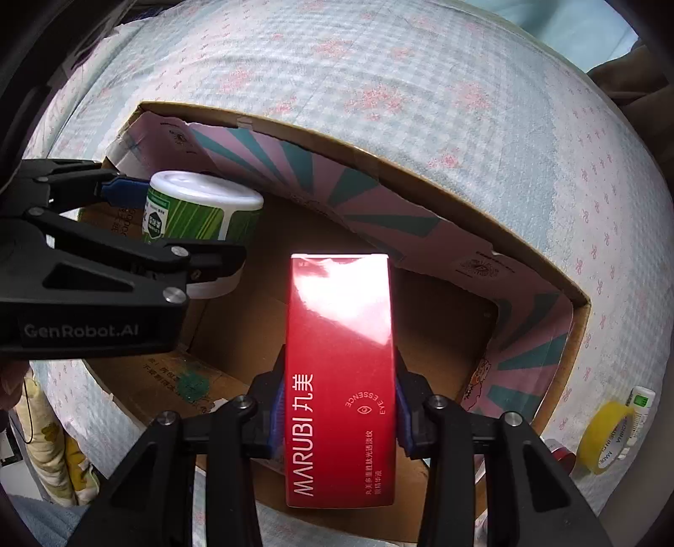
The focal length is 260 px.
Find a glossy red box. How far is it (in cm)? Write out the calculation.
Pixel: (340, 375)
Opposite edges: (284, 381), (394, 381)
Size in the image = 394 − 284 = 110 px
Actual size ≈ 4.0 cm
Distance from the camera = focal length × actual size ÷ size in the image = 260 × 4.0 ÷ 110 = 9.5 cm
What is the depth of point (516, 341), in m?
0.139
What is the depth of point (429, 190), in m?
0.095
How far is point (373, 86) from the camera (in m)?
0.197
